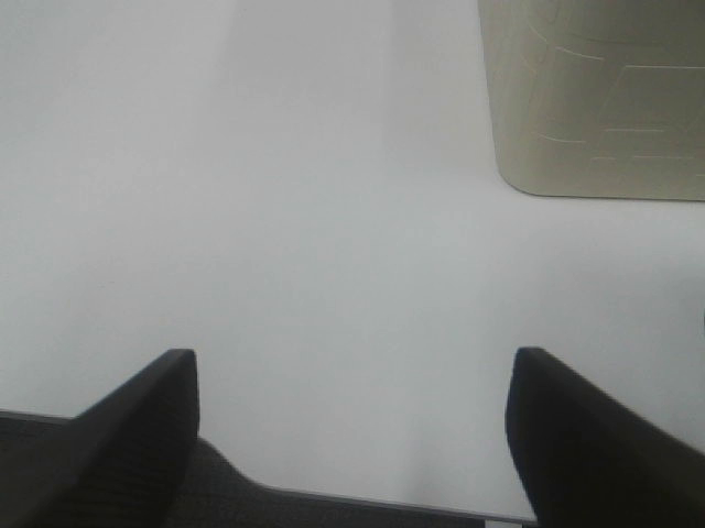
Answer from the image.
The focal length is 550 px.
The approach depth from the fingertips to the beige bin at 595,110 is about 23.6 cm.
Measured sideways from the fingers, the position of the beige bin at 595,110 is 15.0 cm right.
